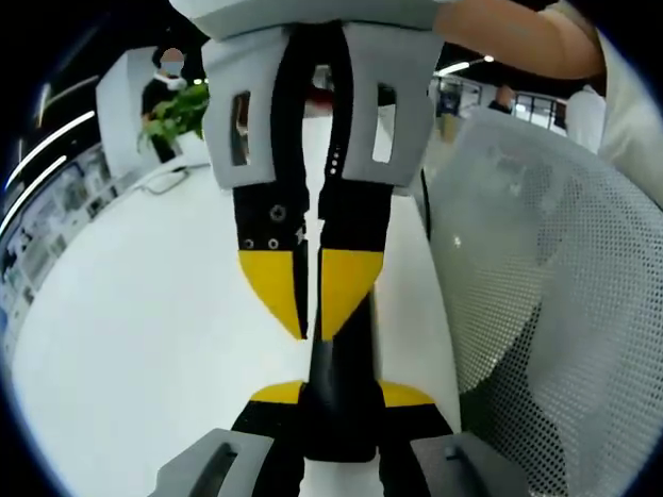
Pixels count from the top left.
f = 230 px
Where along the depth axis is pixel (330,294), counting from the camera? 10 cm, roughly.
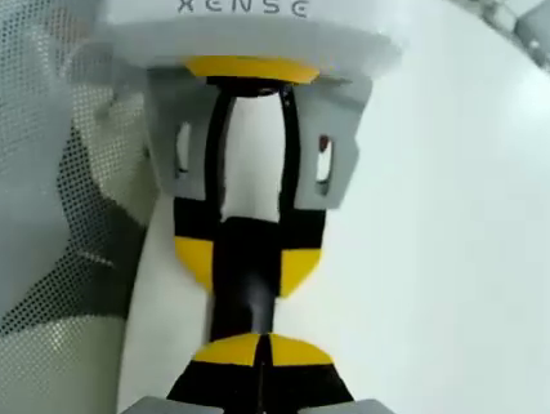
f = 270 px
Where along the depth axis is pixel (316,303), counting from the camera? 19 cm, roughly.
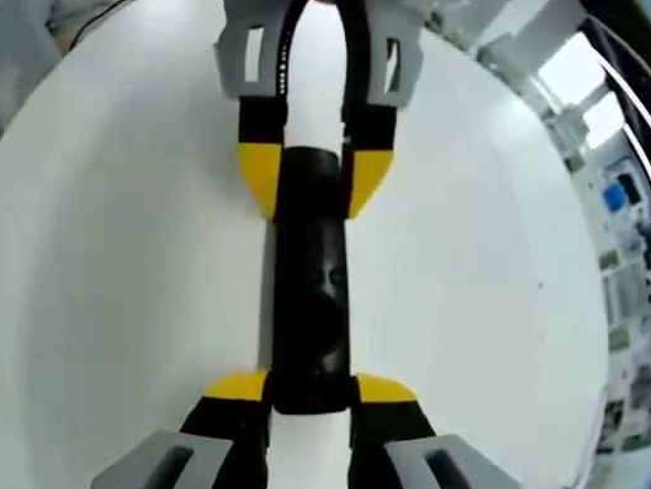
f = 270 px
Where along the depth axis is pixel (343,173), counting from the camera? 16 cm, roughly.
